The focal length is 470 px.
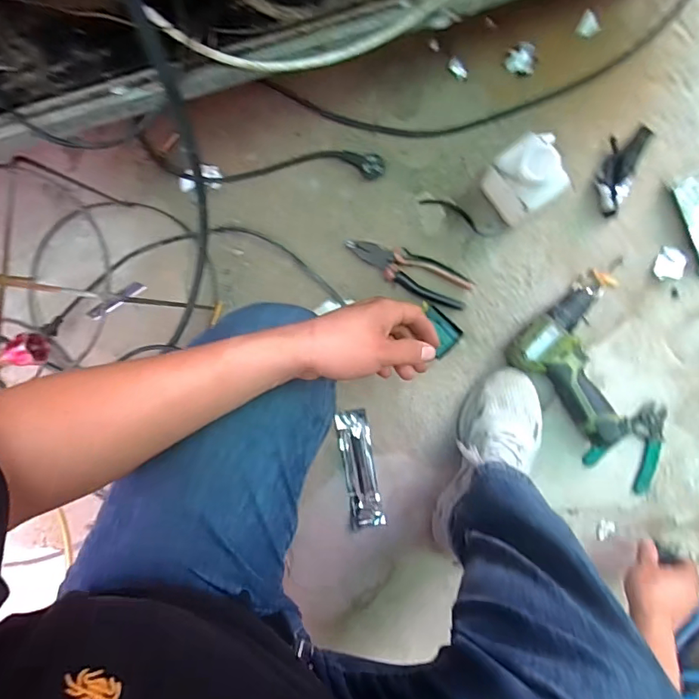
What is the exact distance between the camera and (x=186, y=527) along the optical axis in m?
0.42

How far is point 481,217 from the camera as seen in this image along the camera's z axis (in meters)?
0.68

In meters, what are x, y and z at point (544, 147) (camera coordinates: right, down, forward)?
(0.221, -0.228, 0.534)

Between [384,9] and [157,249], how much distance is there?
17.35 inches

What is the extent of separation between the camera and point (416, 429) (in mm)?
716

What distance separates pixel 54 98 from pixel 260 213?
0.32 m

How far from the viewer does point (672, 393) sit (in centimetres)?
66.6

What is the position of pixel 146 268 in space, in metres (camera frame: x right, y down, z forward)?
(-0.307, -0.122, 0.714)

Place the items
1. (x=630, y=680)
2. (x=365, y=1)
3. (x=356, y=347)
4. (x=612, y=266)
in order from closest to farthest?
(x=630, y=680) < (x=356, y=347) < (x=365, y=1) < (x=612, y=266)

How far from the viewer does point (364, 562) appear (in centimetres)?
72.2

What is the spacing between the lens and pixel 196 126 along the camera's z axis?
0.69 metres

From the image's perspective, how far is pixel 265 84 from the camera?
26.86 inches

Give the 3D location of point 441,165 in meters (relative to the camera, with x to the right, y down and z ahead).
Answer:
(0.133, -0.266, 0.683)

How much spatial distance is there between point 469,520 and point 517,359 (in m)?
0.24

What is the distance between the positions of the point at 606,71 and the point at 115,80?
2.057ft

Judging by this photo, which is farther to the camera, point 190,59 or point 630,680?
point 190,59

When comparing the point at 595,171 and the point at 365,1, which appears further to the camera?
the point at 595,171

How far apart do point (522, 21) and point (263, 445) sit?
669mm

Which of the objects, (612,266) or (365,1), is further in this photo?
(612,266)

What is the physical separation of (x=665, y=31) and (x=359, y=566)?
860 millimetres

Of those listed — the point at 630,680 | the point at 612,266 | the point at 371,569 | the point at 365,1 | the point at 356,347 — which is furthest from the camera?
the point at 371,569

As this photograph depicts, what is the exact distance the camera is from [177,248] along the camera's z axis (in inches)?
27.70

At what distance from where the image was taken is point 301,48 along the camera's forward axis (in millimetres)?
462
